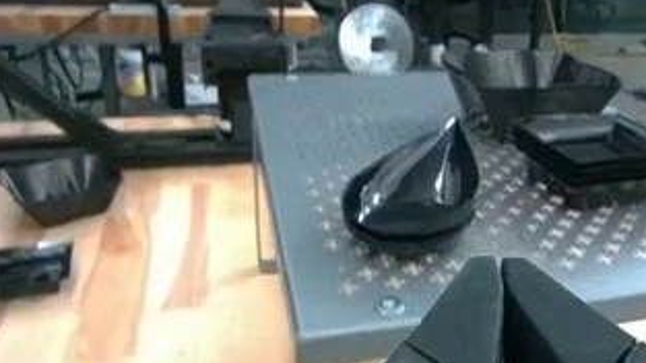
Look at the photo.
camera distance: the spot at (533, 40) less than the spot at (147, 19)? no
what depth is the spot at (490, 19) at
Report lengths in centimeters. approximately 404.7 centimetres
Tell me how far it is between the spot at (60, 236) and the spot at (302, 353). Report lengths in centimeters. approximately 46.0 centimetres
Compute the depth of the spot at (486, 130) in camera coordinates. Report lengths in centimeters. approximately 36.9 centimetres
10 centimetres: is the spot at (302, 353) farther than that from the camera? yes
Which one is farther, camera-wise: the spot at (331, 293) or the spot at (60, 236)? the spot at (60, 236)
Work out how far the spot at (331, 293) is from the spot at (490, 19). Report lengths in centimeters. approximately 410.0 centimetres
